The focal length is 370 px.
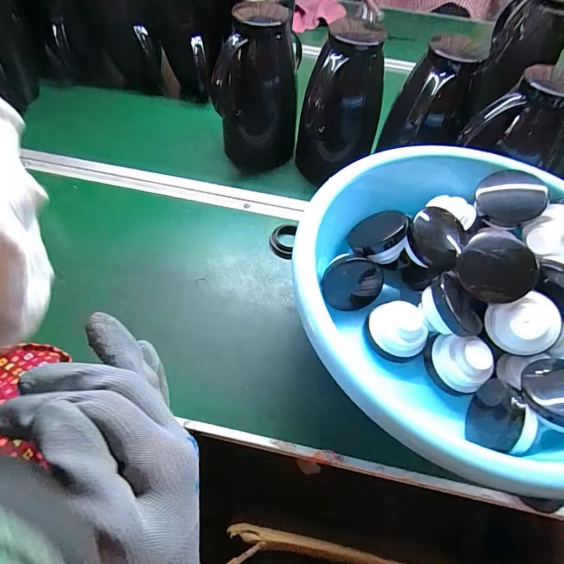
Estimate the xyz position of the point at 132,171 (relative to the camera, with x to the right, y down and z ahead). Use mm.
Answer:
(-239, -178, 590)

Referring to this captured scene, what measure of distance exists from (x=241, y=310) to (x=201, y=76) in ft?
1.514

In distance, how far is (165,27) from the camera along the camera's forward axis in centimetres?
69.5

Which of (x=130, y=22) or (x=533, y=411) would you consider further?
(x=130, y=22)

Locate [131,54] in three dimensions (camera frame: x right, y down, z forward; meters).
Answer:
(-0.281, -0.423, 0.684)

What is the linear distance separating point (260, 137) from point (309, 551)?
0.604 metres

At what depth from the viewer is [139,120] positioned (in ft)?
2.264

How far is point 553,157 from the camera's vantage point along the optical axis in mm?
497

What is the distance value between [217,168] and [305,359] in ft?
1.356

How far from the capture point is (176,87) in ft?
2.419

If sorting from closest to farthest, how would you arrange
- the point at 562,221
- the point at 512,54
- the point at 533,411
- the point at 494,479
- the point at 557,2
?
the point at 494,479 < the point at 533,411 < the point at 562,221 < the point at 557,2 < the point at 512,54

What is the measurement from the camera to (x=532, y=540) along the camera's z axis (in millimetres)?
597

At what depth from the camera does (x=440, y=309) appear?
41.7 cm

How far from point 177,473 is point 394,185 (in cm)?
42.1

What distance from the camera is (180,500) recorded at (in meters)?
0.178

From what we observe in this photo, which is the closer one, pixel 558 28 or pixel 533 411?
pixel 533 411

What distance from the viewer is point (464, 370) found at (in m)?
0.408

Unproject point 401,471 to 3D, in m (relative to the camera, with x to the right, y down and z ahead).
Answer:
(0.126, 0.200, 0.388)

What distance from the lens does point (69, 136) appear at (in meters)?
0.707

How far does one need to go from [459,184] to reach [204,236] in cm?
36.2

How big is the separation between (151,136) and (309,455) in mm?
619

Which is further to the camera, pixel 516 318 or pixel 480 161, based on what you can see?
pixel 480 161

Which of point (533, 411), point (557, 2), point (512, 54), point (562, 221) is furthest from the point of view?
point (512, 54)
